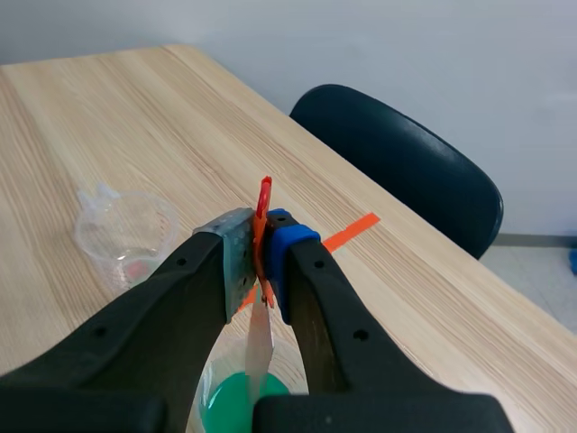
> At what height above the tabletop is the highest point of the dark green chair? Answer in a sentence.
It reaches 67 mm.
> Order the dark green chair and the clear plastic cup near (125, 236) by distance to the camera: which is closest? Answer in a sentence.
Pretty sure it's the clear plastic cup.
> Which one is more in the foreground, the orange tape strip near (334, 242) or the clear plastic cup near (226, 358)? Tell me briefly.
Going with the clear plastic cup.
